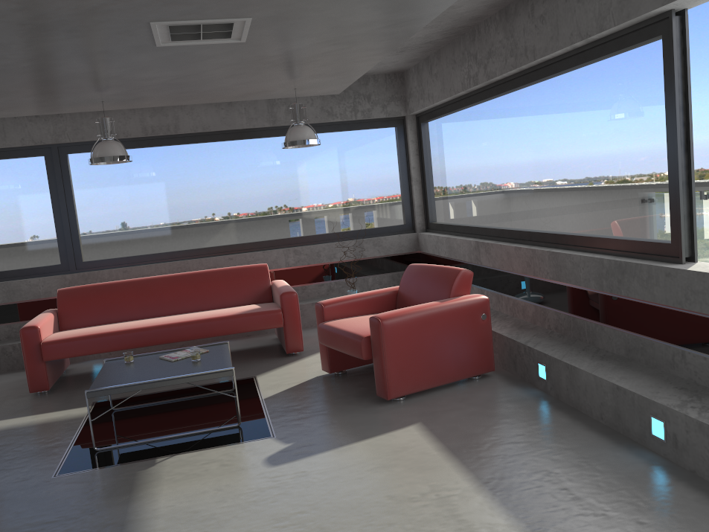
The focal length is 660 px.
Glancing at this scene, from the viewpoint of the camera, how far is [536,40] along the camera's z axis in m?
5.09

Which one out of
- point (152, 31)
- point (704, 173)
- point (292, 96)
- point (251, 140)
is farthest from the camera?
point (704, 173)

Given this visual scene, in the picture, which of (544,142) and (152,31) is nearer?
(152,31)

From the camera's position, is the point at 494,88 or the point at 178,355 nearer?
the point at 178,355

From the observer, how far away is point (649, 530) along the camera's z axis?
291 centimetres

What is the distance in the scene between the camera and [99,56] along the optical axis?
4.33m

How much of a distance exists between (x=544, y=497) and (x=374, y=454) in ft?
3.64

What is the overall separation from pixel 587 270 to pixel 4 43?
4059mm

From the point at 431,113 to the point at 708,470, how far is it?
548 cm

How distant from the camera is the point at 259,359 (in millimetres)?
6673

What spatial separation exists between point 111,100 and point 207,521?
4.18m

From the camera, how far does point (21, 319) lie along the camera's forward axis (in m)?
7.55

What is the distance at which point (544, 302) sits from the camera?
5.49 metres

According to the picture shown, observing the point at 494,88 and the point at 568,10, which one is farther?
the point at 494,88

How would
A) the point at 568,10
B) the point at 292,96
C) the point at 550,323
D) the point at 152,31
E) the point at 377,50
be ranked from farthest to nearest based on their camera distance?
the point at 292,96 > the point at 550,323 > the point at 377,50 > the point at 568,10 > the point at 152,31

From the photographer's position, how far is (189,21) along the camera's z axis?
12.1 feet

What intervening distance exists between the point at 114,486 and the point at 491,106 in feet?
15.4

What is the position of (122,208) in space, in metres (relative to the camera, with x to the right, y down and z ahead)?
(-2.76, -0.68, 7.83)

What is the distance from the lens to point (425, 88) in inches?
299

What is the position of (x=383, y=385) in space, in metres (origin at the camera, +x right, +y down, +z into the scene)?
(0.22, 0.89, 4.90)

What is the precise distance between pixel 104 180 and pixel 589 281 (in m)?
5.62

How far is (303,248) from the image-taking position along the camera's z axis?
822cm

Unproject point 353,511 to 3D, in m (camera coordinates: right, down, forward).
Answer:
(0.00, 1.25, 3.35)
